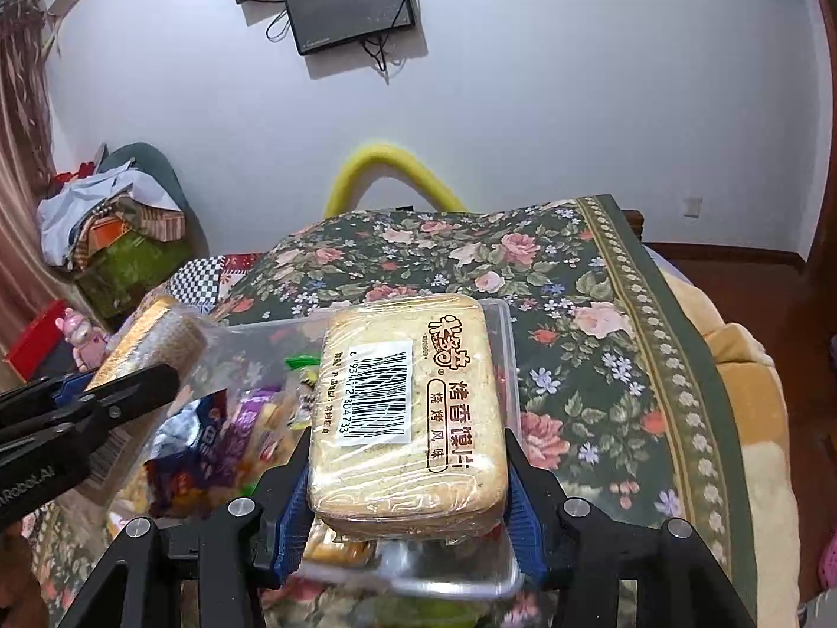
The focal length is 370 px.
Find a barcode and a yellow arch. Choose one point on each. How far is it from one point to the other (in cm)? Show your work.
Barcode: at (375, 409), depth ≈ 10.0 cm
Yellow arch: at (368, 156), depth ≈ 117.5 cm
Offset in the image plane ≈ 71.9 cm
Depth offset = 117.5 - 10.0 = 107.5 cm
Total distance = √(offset in the image plane² + depth offset²) = √(71.9² + 107.5²) = 129.3 cm
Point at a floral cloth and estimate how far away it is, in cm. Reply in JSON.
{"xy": [624, 401], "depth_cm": 22.0}
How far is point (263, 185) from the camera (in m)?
1.304
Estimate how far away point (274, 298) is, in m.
0.407
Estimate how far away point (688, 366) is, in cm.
21.5
